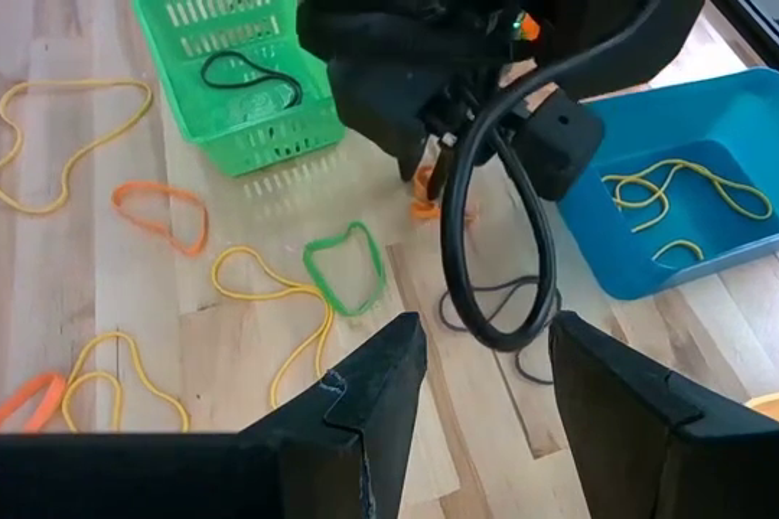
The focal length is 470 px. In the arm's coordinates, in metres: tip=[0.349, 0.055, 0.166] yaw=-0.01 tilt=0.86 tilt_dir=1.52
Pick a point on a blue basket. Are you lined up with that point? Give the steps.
Blue basket: pixel (735, 123)
Where the gripper would land if lowered vertically: (451, 439)
Error right in the picture ≈ 0.227 m
Error up in the picture ≈ 0.236 m
Picture right, in the arm's axes = (cos(yaw), sin(yaw)) = (cos(-0.01), sin(-0.01)) = (1.000, -0.010)
Picture up, in the arm's axes = (-sin(yaw), cos(yaw)) = (0.010, 1.000)
Move = error right × picture right + error up × picture up = 0.227 × (1.000, -0.010) + 0.236 × (0.010, 1.000) = (0.229, 0.234) m
Goal = tip + move = (0.349, 0.055) + (0.229, 0.234) = (0.578, 0.289) m
Length of the move = √(0.229² + 0.234²) = 0.327 m
Lined up (within 0.02 m)? 0.327 ≥ 0.02, so no
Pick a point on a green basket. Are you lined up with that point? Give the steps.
Green basket: pixel (251, 134)
Where the gripper would land if lowered vertically: (451, 439)
Error right in the picture ≈ -0.129 m
Error up in the picture ≈ 0.172 m
Picture right, in the arm's axes = (cos(yaw), sin(yaw)) = (cos(-0.01), sin(-0.01)) = (1.000, -0.010)
Picture up, in the arm's axes = (-sin(yaw), cos(yaw)) = (0.010, 1.000)
Move = error right × picture right + error up × picture up = -0.129 × (1.000, -0.010) + 0.172 × (0.010, 1.000) = (-0.127, 0.173) m
Goal = tip + move = (0.349, 0.055) + (-0.127, 0.173) = (0.222, 0.228) m
Length of the move = √((-0.127)² + 0.173²) = 0.215 m
Lined up (within 0.02 m)? 0.215 ≥ 0.02, so no
